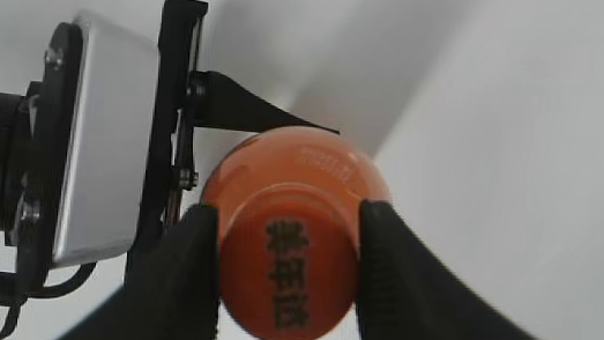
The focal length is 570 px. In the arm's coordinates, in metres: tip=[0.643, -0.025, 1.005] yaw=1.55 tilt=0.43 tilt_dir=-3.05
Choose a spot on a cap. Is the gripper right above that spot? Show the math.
Cap: at (288, 263)
Going straight down, the gripper lands at: (290, 249)
Gap right in the image ≈ 0.000 m
Gap up in the image ≈ -0.001 m
Image right, in the arm's axes = (cos(yaw), sin(yaw)) = (cos(1.55), sin(1.55)) = (0.021, 1.000)
Image up, in the arm's axes = (-sin(yaw), cos(yaw)) = (-1.000, 0.021)
Move = gap right × image right + gap up × image up = 0.000 × (0.021, 1.000) + (-0.001) × (-1.000, 0.021) = (0.001, 0.000) m
Goal = tip + move = (0.643, -0.025) + (0.001, 0.000) = (0.644, -0.025) m
Length of the move = √(0.001² + 0.000²) = 0.001 m
Lined up (within 0.02 m)? 0.001 < 0.02, so yes
